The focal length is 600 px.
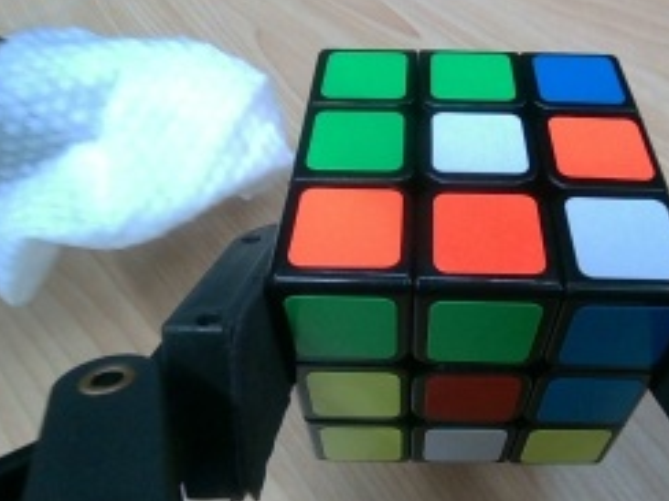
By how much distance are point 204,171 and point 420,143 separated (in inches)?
2.44

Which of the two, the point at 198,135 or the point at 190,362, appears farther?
the point at 198,135

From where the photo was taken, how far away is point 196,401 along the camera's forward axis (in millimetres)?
64

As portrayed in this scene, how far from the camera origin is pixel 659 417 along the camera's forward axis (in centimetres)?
14.5

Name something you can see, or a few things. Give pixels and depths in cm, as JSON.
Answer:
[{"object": "wipe", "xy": [97, 151], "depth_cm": 13.1}, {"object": "scrambled colour cube", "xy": [472, 255], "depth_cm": 6.9}]

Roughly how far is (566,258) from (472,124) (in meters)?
0.026

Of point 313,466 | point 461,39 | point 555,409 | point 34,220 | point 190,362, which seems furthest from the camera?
point 461,39

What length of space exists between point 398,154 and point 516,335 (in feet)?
0.095

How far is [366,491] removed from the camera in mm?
147

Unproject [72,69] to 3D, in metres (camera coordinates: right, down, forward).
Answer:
(-0.054, -0.038, 0.131)

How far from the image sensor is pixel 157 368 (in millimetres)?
64

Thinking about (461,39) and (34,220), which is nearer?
(34,220)

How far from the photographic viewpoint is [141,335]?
187 millimetres

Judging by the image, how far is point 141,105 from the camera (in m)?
0.132

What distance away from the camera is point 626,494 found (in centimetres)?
13.5

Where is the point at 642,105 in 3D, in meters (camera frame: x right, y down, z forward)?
(0.119, -0.056, 0.215)

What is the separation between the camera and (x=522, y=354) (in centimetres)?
7.5

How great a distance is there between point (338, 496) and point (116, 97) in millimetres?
105
